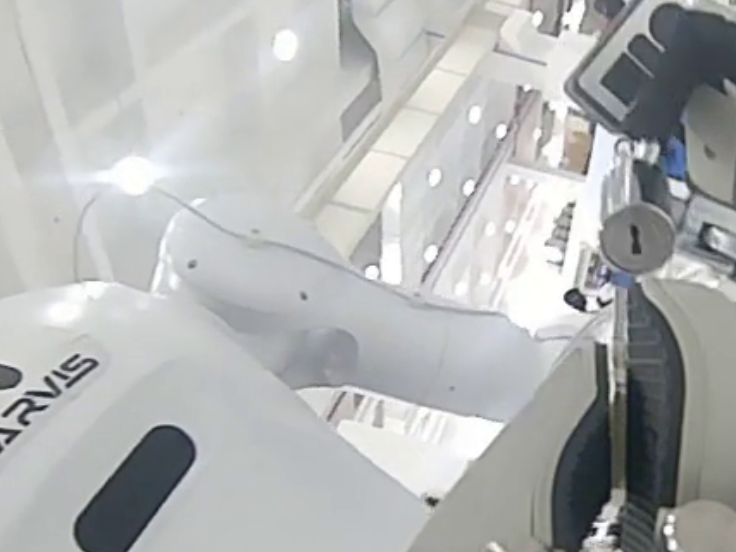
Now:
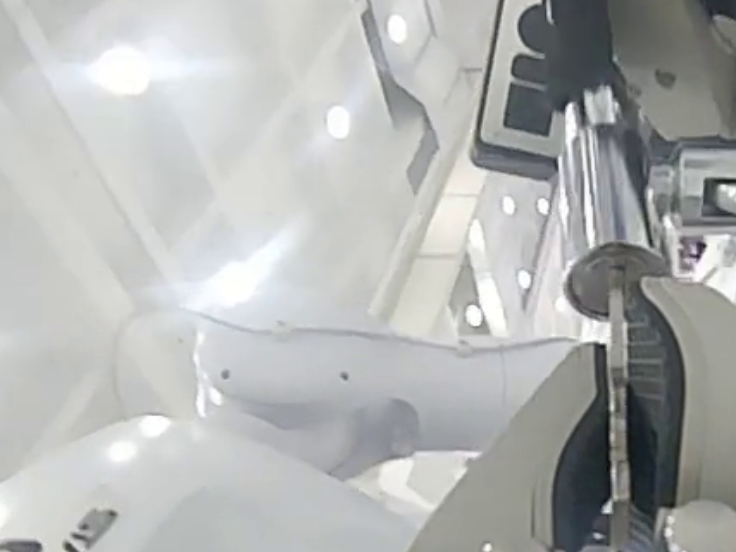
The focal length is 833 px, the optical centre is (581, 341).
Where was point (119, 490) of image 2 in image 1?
[102, 343]
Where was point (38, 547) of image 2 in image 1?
[19, 375]
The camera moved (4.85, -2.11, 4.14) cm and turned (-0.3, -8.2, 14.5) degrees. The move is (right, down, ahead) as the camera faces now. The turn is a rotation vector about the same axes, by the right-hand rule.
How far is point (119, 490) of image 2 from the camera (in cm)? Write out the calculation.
In image 1: (102, 343)
Lens distortion: too large to triangulate
Depth by eye: about 37.5 cm
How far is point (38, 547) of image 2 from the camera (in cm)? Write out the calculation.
In image 1: (19, 375)
Lens distortion: too large to triangulate
Depth by eye: about 34.6 cm
